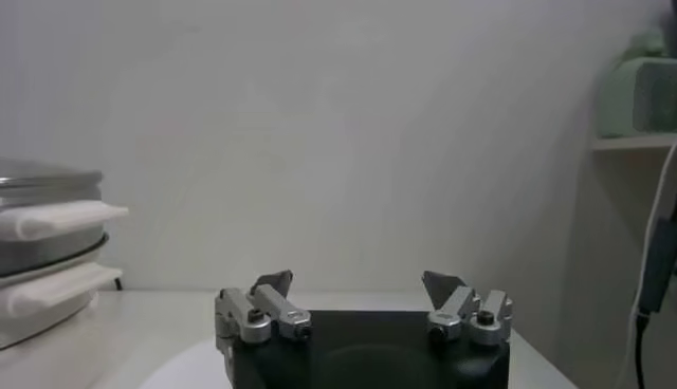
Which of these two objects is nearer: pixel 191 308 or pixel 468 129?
pixel 191 308

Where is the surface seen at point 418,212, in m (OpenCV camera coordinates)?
(0.140, 0.031, 0.641)

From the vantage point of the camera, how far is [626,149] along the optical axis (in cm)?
57.9

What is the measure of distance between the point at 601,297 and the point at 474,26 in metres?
0.577

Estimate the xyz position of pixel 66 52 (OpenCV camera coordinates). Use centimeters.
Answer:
(-46.7, -24.3, 58.0)

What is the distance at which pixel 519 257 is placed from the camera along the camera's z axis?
66.2 centimetres

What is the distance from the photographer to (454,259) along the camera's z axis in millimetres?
656

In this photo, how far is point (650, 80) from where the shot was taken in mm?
556

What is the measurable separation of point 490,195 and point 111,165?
2.247ft

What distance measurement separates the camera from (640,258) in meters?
0.673

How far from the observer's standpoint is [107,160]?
604 mm

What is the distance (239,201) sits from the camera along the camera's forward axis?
2.041 ft

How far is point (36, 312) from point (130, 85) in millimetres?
435

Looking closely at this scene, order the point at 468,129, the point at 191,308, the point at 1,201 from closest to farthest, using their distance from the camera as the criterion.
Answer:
the point at 1,201 < the point at 191,308 < the point at 468,129

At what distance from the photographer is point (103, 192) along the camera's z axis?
0.609m

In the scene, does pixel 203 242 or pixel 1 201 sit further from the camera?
pixel 203 242

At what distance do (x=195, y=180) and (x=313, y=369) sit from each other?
0.559 m

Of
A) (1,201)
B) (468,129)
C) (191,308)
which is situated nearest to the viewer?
(1,201)

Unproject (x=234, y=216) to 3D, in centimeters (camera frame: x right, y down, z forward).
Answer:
(-19.5, 3.6, 62.5)

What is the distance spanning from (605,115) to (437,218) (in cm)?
34.7

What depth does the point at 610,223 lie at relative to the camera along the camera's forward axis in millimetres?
661

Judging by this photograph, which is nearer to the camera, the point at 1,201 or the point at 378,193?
the point at 1,201

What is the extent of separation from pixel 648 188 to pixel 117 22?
1001mm
